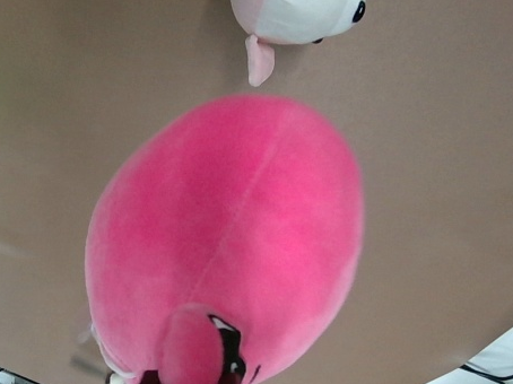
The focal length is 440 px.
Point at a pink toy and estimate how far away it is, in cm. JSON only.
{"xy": [227, 224], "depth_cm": 18.3}
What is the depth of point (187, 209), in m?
0.188
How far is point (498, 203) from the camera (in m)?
0.573
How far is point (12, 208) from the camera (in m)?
0.784
